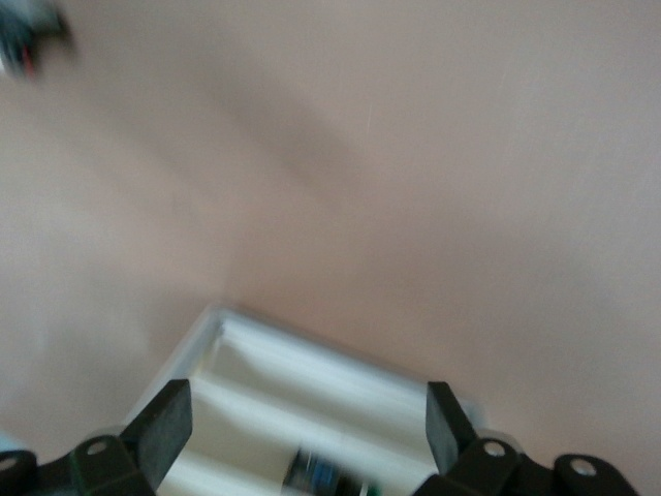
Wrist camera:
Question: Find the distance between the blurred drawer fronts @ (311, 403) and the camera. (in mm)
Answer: Approx. 398 mm

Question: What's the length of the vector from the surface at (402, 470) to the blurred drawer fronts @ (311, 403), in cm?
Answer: Approx. 11.1 cm

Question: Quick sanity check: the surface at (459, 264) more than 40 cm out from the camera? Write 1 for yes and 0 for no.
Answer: 0

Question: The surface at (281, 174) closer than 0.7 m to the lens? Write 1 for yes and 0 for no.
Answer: 1

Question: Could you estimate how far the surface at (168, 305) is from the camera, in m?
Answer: Approx. 0.409 m

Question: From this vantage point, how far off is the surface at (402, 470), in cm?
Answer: Approx. 32.4 cm

